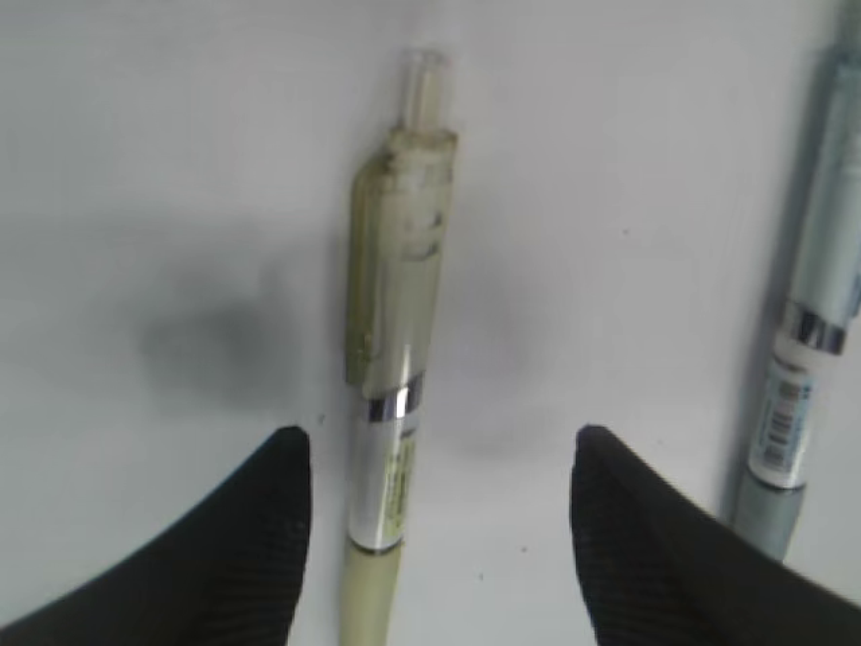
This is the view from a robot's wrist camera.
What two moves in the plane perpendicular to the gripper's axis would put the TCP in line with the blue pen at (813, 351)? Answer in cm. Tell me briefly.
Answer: Shift 6.8 centimeters to the right and 2.1 centimeters up.
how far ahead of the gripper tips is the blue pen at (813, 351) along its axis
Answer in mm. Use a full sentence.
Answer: The forward distance from the fingertips along the gripper's pointing direction to the blue pen at (813, 351) is 10 millimeters.
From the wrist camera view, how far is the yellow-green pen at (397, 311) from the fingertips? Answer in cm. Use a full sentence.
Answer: Measured from the fingertips, the yellow-green pen at (397, 311) is 3.2 centimeters away.
